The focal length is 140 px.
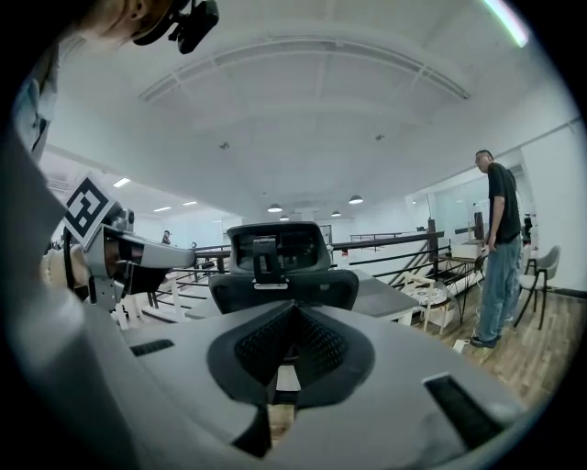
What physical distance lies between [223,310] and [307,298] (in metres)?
0.33

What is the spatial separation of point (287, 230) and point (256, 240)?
90 millimetres

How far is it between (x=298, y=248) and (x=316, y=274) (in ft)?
0.31

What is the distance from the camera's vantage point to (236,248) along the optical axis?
1.458ft

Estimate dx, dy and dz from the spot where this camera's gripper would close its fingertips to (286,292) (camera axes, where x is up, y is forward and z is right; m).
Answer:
(-0.123, 0.279, -0.016)

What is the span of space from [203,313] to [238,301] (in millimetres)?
364

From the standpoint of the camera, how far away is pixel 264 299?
40.5 centimetres

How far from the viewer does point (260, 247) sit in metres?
0.33

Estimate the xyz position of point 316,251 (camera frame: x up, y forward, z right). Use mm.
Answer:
(-61, 423, 70)

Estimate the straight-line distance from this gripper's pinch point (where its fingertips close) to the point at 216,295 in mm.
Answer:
453

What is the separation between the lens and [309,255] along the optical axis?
42.1cm

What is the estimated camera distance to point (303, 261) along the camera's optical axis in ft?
1.36

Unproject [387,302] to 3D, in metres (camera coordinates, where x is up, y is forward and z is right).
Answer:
(-0.362, 0.588, 0.479)

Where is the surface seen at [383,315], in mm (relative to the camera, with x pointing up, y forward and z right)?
(-380, 511, 408)

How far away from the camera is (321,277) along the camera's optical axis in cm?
37.6

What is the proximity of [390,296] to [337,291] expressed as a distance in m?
0.51

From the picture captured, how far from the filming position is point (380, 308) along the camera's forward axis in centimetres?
55.2

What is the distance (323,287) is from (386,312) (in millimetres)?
421

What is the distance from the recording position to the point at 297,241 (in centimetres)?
41.4

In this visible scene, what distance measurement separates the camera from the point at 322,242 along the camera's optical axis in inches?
16.69
